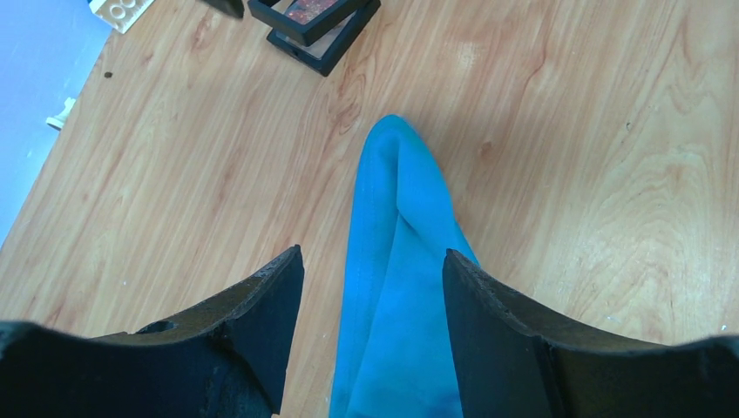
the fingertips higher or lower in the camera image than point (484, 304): higher
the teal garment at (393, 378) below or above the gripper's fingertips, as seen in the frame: below
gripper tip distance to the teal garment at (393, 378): 8 centimetres
